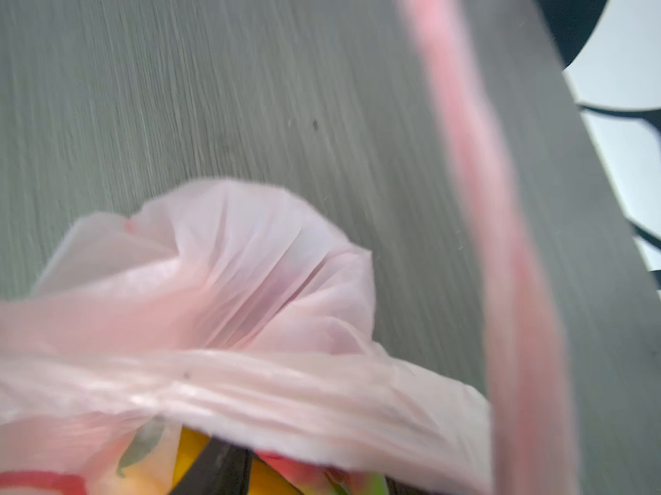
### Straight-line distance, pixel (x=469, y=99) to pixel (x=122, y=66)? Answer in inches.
12.9 inches or so.

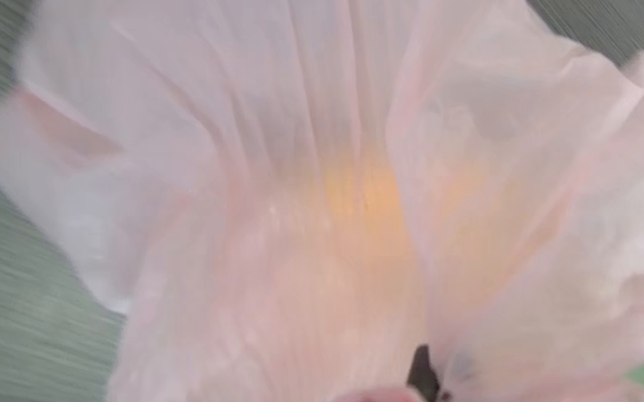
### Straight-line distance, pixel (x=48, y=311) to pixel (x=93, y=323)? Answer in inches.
0.8 inches or so.

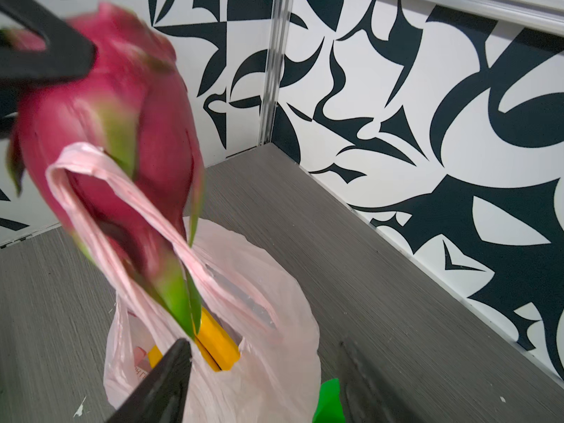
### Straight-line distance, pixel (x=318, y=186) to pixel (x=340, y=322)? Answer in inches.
13.4 inches or so.

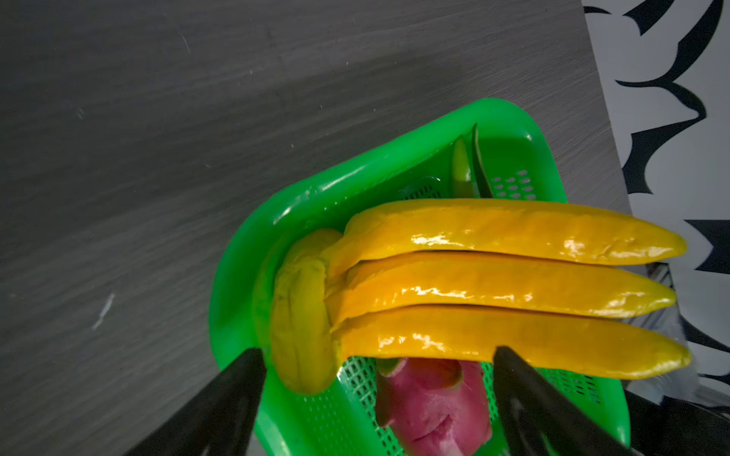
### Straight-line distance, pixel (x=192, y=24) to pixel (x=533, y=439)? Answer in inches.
11.7 inches or so.

